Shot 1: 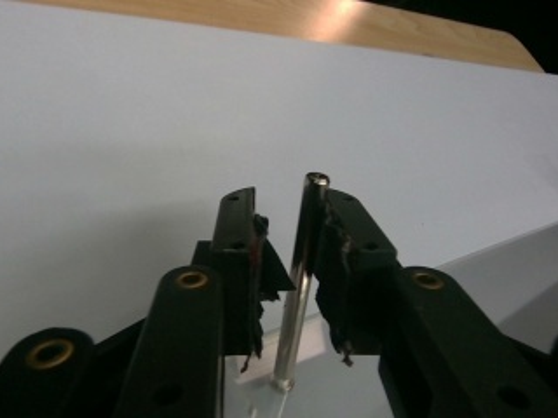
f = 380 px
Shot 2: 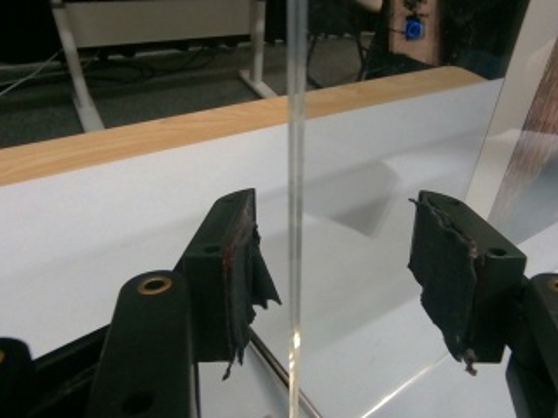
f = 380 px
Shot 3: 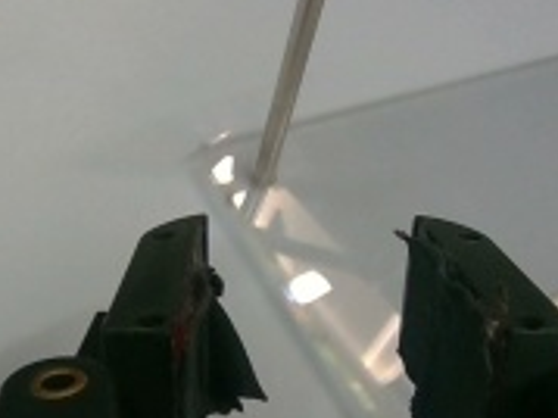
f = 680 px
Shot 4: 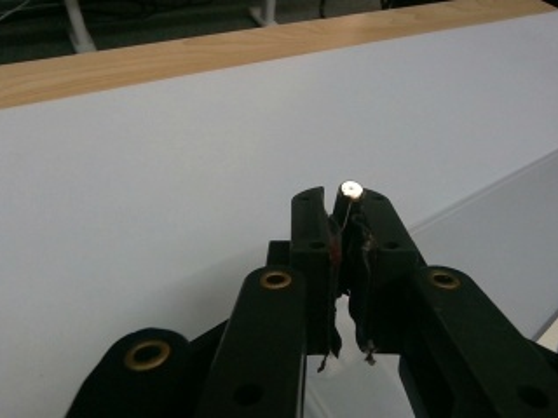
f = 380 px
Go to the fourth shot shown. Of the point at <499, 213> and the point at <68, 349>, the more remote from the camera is the point at <499, 213>.
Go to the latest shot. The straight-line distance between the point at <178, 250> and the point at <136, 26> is 172.3 cm.
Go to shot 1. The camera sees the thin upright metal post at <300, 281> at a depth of 10.0 cm.
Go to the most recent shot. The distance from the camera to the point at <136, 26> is 159.4 cm.
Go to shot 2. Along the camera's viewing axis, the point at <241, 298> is 8.2 cm out.
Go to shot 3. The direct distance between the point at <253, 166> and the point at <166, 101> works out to 3.7 cm.
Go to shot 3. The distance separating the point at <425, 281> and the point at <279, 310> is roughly 8.5 cm.
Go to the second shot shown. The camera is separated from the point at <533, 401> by 5.7 cm.
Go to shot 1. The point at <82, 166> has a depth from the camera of 12.7 cm.
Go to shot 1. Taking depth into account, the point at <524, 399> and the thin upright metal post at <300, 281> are 5.7 cm apart.
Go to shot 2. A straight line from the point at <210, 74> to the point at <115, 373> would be 204.7 cm long.
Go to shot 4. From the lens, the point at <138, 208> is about 16.5 cm away.
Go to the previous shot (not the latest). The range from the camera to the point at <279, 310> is 17.6 cm.
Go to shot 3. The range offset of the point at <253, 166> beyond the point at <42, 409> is 14.3 cm.
